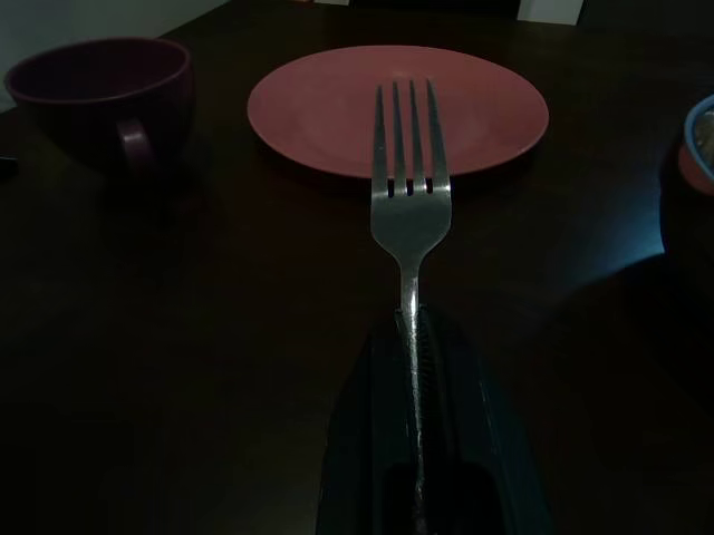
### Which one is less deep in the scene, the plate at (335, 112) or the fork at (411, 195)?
the fork

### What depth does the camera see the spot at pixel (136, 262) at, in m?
about 0.231 m

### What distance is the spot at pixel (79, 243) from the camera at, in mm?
about 242 mm

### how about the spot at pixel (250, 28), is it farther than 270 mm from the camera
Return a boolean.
true

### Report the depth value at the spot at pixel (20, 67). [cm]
about 25.0 cm

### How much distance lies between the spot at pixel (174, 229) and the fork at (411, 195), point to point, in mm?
about 171 mm

